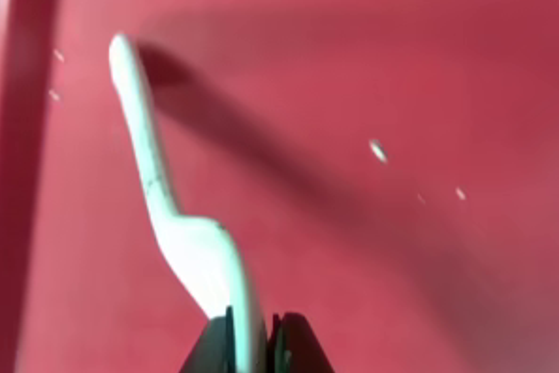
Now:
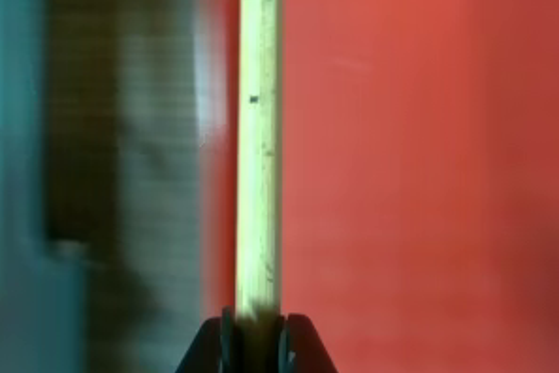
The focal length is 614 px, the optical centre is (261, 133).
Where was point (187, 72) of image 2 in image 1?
out of view
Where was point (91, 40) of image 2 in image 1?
out of view
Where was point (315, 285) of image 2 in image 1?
[111, 148]
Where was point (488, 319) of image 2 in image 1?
[284, 202]
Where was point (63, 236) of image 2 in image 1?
out of view
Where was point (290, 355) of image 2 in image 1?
on the gripper
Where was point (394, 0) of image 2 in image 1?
out of view
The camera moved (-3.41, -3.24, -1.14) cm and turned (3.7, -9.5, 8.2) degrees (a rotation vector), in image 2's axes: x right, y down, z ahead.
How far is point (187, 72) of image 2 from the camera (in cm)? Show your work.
In image 1: out of view, so can't triangulate
Estimated depth ≈ 23.4 cm
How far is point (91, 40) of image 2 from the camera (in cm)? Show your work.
In image 1: out of view, so can't triangulate
Estimated depth ≈ 24.1 cm
